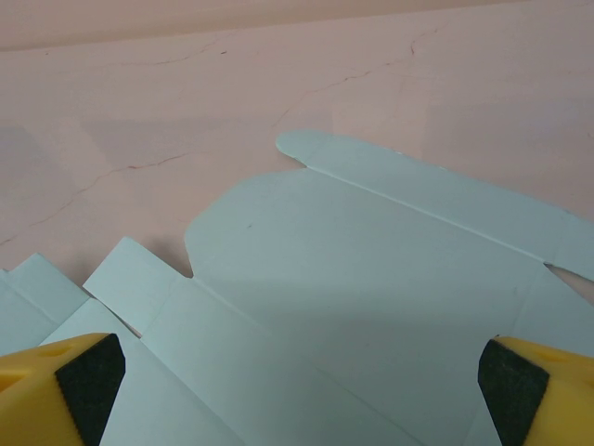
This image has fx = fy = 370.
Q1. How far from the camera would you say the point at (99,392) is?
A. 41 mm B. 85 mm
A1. B.

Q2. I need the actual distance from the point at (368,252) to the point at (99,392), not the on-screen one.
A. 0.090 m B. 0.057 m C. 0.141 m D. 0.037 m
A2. C.

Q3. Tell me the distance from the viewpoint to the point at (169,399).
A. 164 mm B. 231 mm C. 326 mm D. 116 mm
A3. A.

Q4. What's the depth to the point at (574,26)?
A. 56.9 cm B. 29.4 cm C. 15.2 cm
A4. B.

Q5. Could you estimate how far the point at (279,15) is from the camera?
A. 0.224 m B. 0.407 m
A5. B.

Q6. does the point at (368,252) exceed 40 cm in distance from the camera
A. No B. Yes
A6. A.

